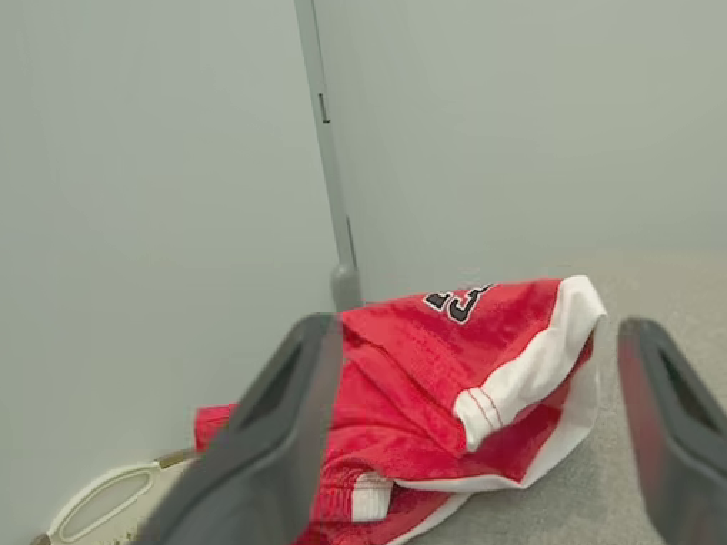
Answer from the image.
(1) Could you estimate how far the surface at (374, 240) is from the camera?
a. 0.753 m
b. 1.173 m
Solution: b.
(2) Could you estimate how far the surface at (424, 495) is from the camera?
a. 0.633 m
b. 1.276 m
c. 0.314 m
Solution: c.
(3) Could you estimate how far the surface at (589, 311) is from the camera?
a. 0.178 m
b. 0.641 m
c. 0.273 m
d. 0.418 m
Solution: c.
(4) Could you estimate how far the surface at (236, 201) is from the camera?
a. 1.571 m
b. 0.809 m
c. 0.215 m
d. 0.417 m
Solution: b.
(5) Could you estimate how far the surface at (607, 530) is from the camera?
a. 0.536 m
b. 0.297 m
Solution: b.
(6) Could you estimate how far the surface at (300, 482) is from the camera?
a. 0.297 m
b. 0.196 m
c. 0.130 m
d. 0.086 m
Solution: d.
